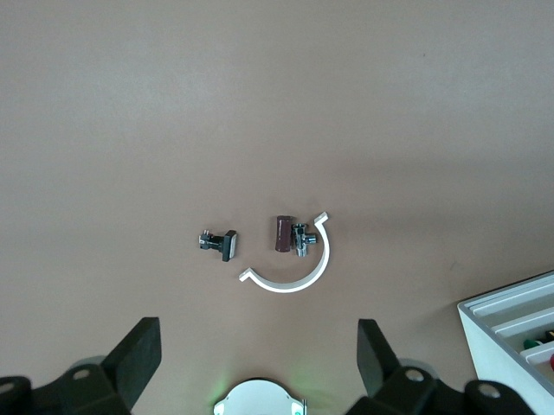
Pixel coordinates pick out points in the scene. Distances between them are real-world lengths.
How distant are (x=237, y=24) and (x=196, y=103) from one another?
0.14 metres

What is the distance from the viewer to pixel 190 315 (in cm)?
65.9

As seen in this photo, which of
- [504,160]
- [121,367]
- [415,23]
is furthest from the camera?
[504,160]

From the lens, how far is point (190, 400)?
0.71 m

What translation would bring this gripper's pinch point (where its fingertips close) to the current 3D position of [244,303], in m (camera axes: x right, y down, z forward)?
(-0.058, 0.117, 0.488)

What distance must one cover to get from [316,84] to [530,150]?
391mm

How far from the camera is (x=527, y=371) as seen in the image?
47.0 centimetres

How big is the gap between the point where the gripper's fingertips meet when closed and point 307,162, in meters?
0.45

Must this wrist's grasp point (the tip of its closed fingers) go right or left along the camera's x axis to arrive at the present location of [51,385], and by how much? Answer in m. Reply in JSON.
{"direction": "left", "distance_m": 0.061}

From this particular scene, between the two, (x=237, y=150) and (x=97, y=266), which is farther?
(x=97, y=266)

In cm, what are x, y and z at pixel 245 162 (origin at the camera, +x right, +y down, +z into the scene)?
(-5.9, -8.3, 58.2)

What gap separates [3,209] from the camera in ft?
1.97

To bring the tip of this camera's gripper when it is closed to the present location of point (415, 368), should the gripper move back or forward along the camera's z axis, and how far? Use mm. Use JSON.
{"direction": "back", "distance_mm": 57}

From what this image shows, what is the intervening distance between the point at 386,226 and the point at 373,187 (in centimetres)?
7.8

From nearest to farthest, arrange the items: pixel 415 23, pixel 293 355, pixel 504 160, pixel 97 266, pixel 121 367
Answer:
pixel 121 367 < pixel 415 23 < pixel 504 160 < pixel 97 266 < pixel 293 355

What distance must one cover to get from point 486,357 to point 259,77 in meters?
0.63

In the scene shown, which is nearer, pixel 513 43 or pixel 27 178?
pixel 513 43

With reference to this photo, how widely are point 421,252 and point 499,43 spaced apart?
0.37 m

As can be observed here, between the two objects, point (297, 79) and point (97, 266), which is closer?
point (297, 79)

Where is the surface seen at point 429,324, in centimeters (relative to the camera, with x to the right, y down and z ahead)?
(30.0, 22.8, 66.7)

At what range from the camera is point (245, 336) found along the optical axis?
26.47 inches

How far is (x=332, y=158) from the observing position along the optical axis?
580mm

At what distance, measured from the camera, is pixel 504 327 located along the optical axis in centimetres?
56.5

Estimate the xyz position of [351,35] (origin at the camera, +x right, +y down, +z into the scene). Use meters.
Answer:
(0.113, -0.279, 0.530)

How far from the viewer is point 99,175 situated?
58.6 cm

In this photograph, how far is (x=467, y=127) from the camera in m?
0.57

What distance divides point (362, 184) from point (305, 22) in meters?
0.28
